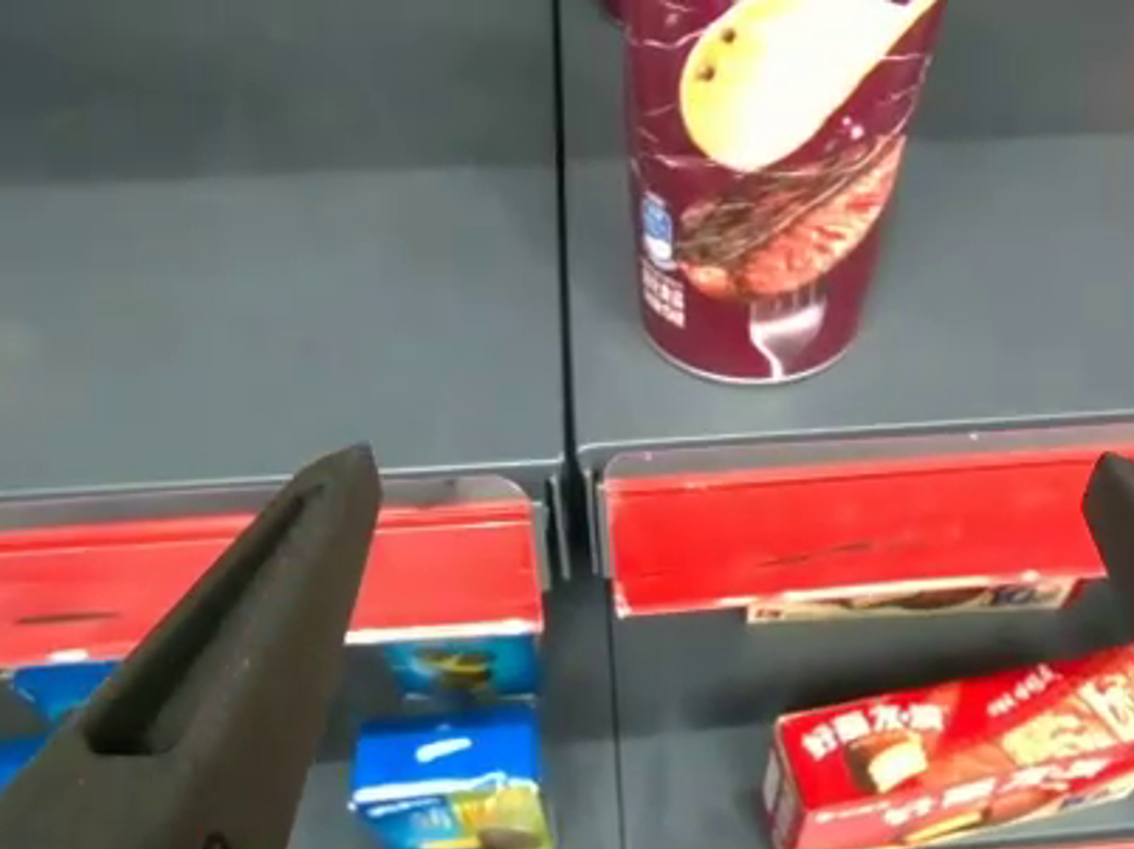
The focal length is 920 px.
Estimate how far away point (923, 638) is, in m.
0.613
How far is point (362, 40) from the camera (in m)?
0.382
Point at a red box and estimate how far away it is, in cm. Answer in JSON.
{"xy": [906, 771], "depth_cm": 46.6}
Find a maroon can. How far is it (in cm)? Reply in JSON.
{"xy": [774, 83], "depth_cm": 18.2}
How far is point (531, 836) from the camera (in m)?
0.506
